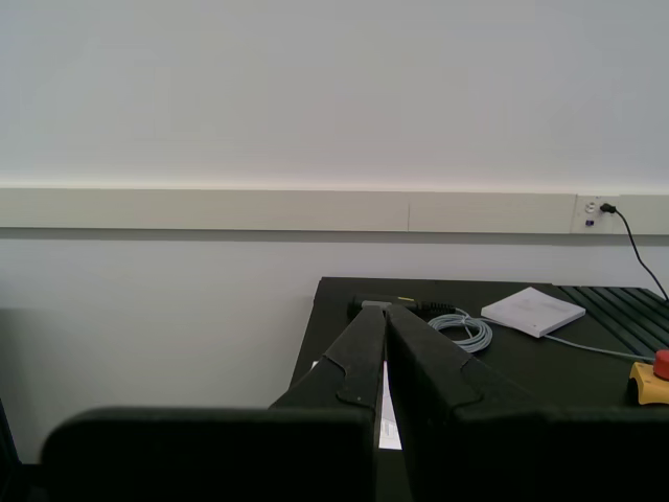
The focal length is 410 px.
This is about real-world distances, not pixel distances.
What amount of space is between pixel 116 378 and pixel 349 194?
0.919 meters

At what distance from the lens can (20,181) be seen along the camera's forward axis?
1083mm

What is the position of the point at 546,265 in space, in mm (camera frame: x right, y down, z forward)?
(567, 37, 1143)

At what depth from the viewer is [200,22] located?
0.957m

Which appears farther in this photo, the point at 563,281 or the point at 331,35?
the point at 563,281

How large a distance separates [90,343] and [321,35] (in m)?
1.087

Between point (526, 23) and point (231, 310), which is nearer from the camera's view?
point (526, 23)

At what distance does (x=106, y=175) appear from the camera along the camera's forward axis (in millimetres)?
1064

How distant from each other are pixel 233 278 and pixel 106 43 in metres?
0.662

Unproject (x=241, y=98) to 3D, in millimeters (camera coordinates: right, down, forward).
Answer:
(-253, -376, 1000)

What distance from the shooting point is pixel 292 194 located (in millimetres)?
1043

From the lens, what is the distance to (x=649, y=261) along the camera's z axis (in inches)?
44.20

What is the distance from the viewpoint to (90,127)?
1031 millimetres

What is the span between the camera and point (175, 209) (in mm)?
1060

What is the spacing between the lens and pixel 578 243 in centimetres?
112.3

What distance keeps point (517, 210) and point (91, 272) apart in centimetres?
117.4

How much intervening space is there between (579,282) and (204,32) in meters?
1.191

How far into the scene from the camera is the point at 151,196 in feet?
3.446

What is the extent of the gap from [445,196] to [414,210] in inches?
3.41

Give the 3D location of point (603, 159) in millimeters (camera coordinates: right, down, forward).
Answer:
(651, -233, 1017)
